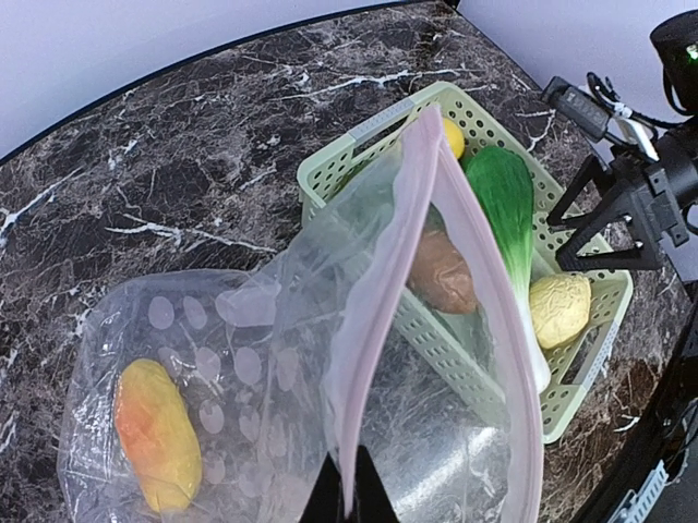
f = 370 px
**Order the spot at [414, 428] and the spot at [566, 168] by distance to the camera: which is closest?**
The spot at [414, 428], by the look of it.

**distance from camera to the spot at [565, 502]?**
I'd estimate 295 mm.

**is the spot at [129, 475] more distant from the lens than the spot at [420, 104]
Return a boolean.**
false

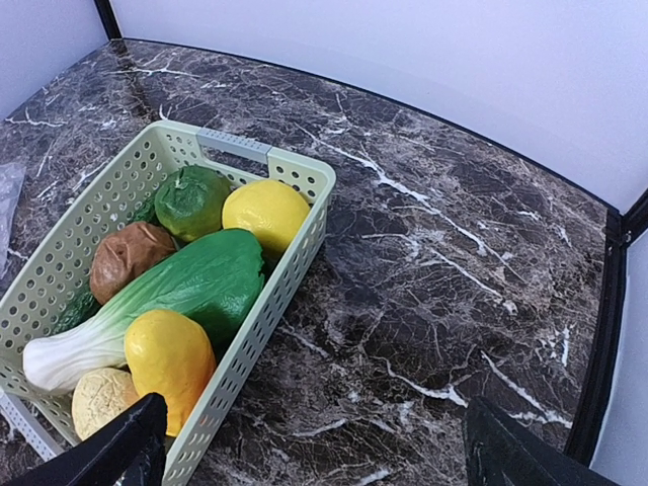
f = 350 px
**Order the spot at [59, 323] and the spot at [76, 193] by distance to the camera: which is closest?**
The spot at [59, 323], by the look of it.

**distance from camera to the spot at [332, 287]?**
I'd estimate 305 mm.

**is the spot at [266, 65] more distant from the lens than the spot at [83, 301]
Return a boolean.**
true

